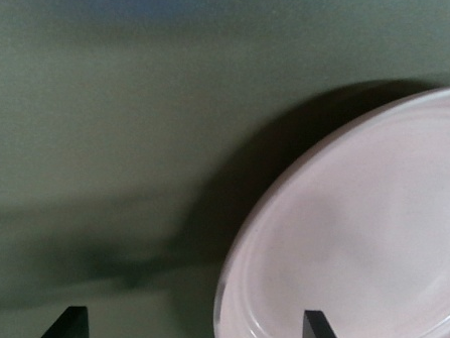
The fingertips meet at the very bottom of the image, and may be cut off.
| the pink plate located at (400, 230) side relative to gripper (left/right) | right |
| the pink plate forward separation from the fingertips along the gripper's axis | 0.045 m |
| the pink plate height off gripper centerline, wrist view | up 0.034 m |
